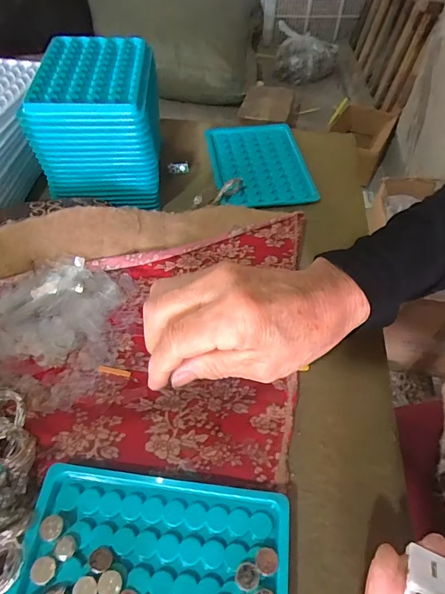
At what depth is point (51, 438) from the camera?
24.1 cm

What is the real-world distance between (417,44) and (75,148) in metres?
1.832

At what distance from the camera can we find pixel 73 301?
11.72 inches

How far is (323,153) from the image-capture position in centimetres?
44.6

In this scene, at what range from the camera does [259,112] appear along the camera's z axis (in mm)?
1730

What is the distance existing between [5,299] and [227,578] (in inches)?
9.33

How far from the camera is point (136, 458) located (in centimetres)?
24.0

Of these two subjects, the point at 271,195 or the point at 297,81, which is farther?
the point at 297,81

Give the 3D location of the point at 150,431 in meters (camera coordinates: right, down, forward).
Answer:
(-0.044, 0.083, 0.249)

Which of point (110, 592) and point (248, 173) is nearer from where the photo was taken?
point (110, 592)

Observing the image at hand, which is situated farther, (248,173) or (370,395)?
(248,173)

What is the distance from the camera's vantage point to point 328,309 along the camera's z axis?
22.5cm

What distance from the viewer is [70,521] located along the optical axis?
20.9 centimetres

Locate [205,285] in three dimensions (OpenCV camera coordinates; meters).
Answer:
(-0.010, -0.006, 0.223)

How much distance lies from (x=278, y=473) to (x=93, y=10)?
2.206m

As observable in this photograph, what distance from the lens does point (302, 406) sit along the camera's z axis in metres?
0.272

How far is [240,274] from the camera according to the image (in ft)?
0.718

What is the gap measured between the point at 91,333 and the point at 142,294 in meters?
0.049

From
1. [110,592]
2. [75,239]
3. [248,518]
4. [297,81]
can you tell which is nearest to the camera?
[110,592]

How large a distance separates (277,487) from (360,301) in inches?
4.67

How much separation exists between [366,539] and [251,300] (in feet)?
0.493

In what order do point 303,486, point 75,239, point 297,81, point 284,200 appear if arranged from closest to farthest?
point 303,486, point 75,239, point 284,200, point 297,81

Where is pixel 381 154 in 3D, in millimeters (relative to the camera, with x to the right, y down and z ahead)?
(594, -533, 1505)
